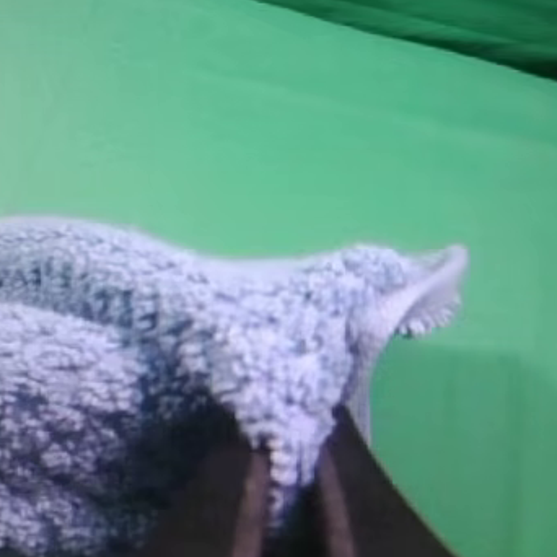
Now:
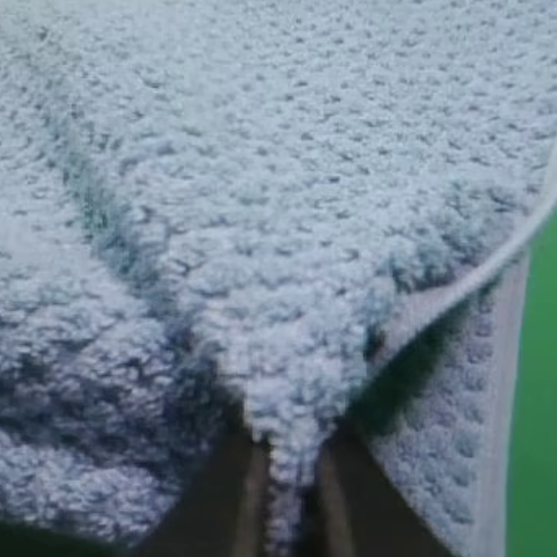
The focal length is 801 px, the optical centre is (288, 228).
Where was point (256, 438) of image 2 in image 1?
on the gripper
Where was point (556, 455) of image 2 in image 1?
out of view
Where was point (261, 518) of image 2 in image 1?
on the gripper
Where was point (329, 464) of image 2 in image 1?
on the gripper
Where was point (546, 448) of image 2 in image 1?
out of view
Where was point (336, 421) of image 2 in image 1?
on the gripper
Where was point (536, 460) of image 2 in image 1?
out of view
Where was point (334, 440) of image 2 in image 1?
on the gripper
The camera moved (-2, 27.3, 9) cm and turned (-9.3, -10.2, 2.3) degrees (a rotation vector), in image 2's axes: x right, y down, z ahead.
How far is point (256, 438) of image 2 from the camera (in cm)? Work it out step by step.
Same point in image 1: it moves with the camera, so can't triangulate
Estimated depth ≈ 10.1 cm
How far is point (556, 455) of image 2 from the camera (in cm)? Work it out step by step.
Same point in image 1: out of view, so can't triangulate
Estimated depth ≈ 26.0 cm
